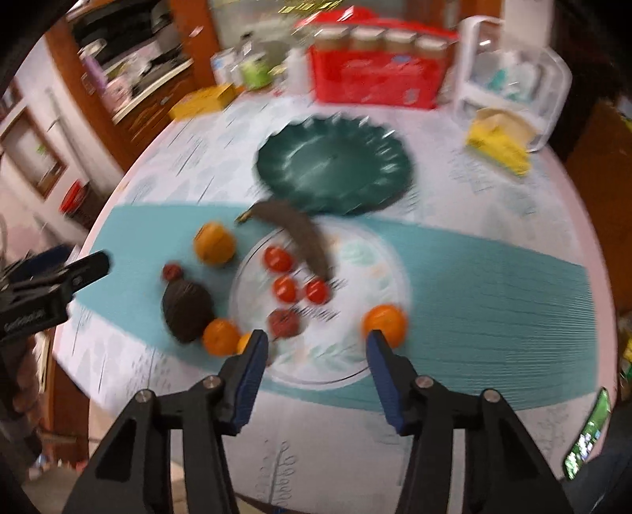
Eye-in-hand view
<question>Tell me how far into the scene the surface at [477, 344] sits, measured from the camera. (in cm) Number only.</question>
<answer>22.1</answer>
<question>How far is the surface at [315, 437] from where the picture was taken? (in cm) Number only.</question>
<answer>20.0</answer>
<question>At what distance from the camera does the surface at [436, 272] appear? (in cm) Number only.</question>
<answer>26.4</answer>
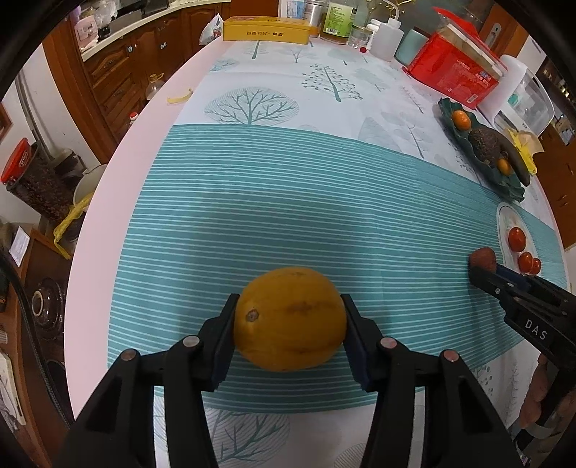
<question>Tell me how far into the scene the surface at [121, 232] sits, measured from the camera. (in cm) Number only.</question>
<answer>13.4</answer>
<question>How far is the surface at [475, 264] from where the picture was taken? (in cm) Number only.</question>
<answer>15.1</answer>
<question>At what distance from the camera does the surface at [323, 356] appear? (in cm) Number only.</question>
<answer>8.7</answer>
